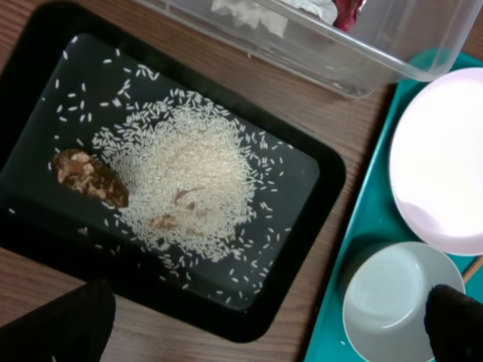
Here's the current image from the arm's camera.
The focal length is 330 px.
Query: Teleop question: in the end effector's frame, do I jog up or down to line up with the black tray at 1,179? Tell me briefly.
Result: It's down.
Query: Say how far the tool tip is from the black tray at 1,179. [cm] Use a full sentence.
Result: Right now, the black tray at 1,179 is 28.6cm from the gripper tips.
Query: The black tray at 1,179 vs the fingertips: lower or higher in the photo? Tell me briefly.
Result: The black tray at 1,179 is higher in the photo.
